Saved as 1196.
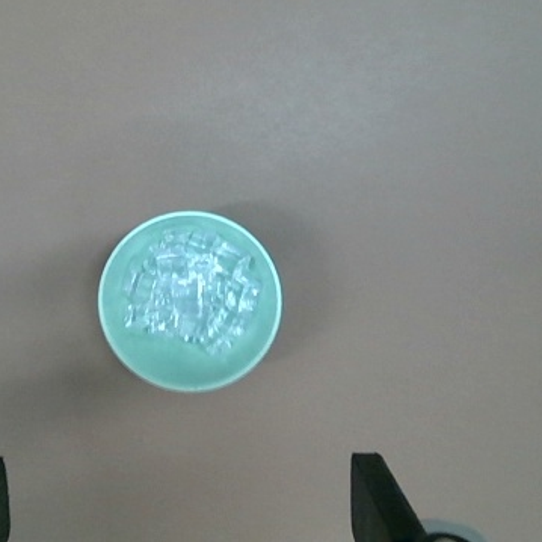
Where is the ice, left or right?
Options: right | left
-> left
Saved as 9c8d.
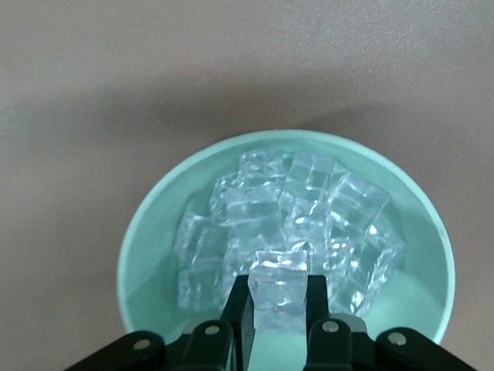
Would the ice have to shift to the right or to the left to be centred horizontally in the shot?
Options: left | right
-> left
